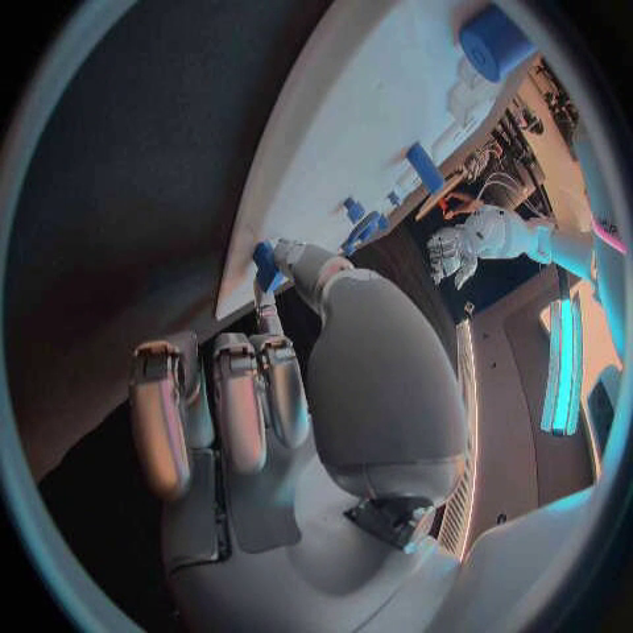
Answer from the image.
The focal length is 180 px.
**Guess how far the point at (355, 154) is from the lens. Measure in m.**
0.088

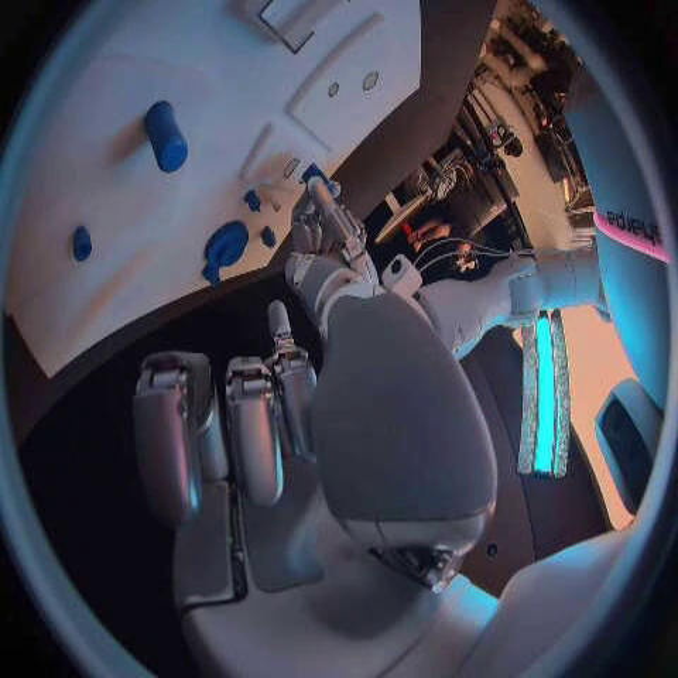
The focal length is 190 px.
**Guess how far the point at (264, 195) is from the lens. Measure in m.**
0.201

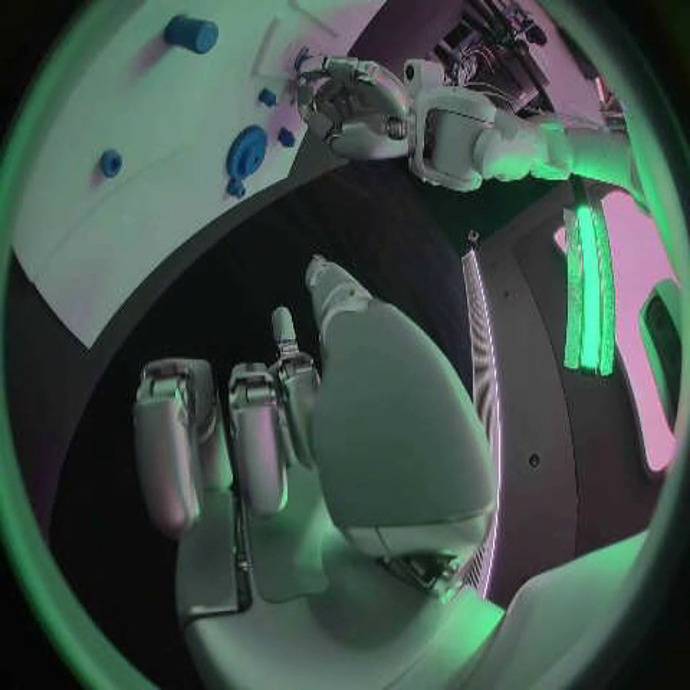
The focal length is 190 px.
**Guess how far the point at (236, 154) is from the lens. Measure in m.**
0.161

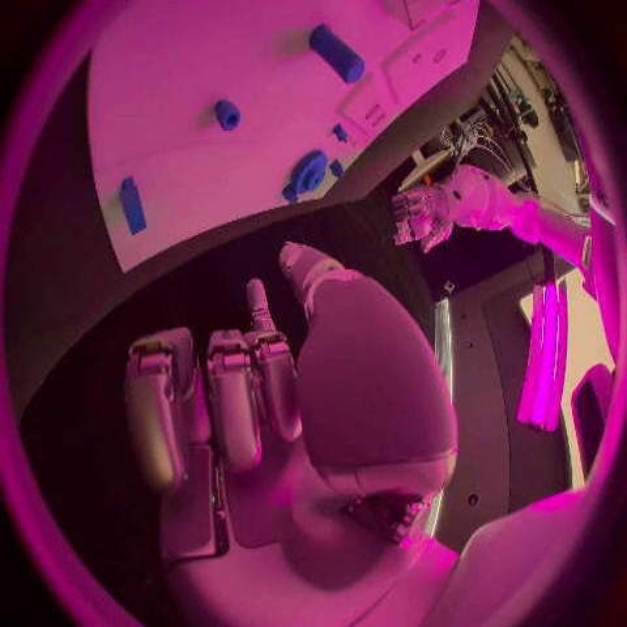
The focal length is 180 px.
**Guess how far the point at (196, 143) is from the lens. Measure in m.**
0.089

